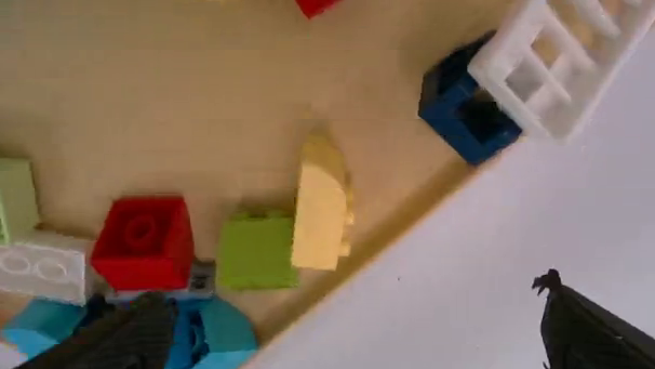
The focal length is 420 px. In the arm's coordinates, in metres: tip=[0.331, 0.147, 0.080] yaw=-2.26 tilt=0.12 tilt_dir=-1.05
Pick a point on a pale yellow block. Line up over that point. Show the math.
Pale yellow block: at (322, 210)
Where the gripper would land: (348, 175)
Error right in the picture ≈ -0.010 m
Error up in the picture ≈ -0.011 m
Picture right, in the arm's axes = (cos(yaw), sin(yaw)) = (cos(-2.26), sin(-2.26)) = (-0.636, -0.772)
Picture up, in the arm's axes = (-sin(yaw), cos(yaw)) = (0.772, -0.636)
Move = error right × picture right + error up × picture up = -0.010 × (-0.636, -0.772) + (-0.011) × (0.772, -0.636) = (-0.002, 0.015) m
Target = tip + move = (0.331, 0.147) + (-0.002, 0.015) = (0.329, 0.162) m
Length of the move = √((-0.002)² + 0.015²) = 0.015 m
Lined up before moving (within 0.02 m)? 0.015 < 0.02, so yes
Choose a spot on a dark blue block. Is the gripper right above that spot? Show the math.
Dark blue block: at (462, 113)
Where the gripper would land: (348, 175)
Error right in the picture ≈ 0.042 m
Error up in the picture ≈ 0.027 m
Picture right, in the arm's axes = (cos(yaw), sin(yaw)) = (cos(-2.26), sin(-2.26)) = (-0.636, -0.772)
Picture up, in the arm's axes = (-sin(yaw), cos(yaw)) = (0.772, -0.636)
Move = error right × picture right + error up × picture up = 0.042 × (-0.636, -0.772) + 0.027 × (0.772, -0.636) = (-0.006, -0.050) m
Target = tip + move = (0.331, 0.147) + (-0.006, -0.050) = (0.325, 0.097) m
Length of the move = √((-0.006)² + (-0.050)²) = 0.050 m
Lined up (within 0.02 m)? 0.050 ≥ 0.02, so no
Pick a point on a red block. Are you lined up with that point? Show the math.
Red block: at (145, 246)
Where the gripper would land: (348, 175)
Error right in the picture ≈ -0.087 m
Error up in the picture ≈ -0.031 m
Picture right, in the arm's axes = (cos(yaw), sin(yaw)) = (cos(-2.26), sin(-2.26)) = (-0.636, -0.772)
Picture up, in the arm's axes = (-sin(yaw), cos(yaw)) = (0.772, -0.636)
Move = error right × picture right + error up × picture up = -0.087 × (-0.636, -0.772) + (-0.031) × (0.772, -0.636) = (0.031, 0.087) m
Target = tip + move = (0.331, 0.147) + (0.031, 0.087) = (0.362, 0.234) m
Length of the move = √(0.031² + 0.087²) = 0.092 m
Lined up (within 0.02 m)? 0.092 ≥ 0.02, so no
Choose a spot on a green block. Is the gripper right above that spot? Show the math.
Green block: at (253, 261)
Where the gripper would land: (348, 175)
Error right in the picture ≈ -0.042 m
Error up in the picture ≈ -0.039 m
Picture right, in the arm's axes = (cos(yaw), sin(yaw)) = (cos(-2.26), sin(-2.26)) = (-0.636, -0.772)
Picture up, in the arm's axes = (-sin(yaw), cos(yaw)) = (0.772, -0.636)
Move = error right × picture right + error up × picture up = -0.042 × (-0.636, -0.772) + (-0.039) × (0.772, -0.636) = (-0.003, 0.057) m
Target = tip + move = (0.331, 0.147) + (-0.003, 0.057) = (0.328, 0.204) m
Length of the move = √((-0.003)² + 0.057²) = 0.057 m
Lined up (within 0.02 m)? 0.057 ≥ 0.02, so no
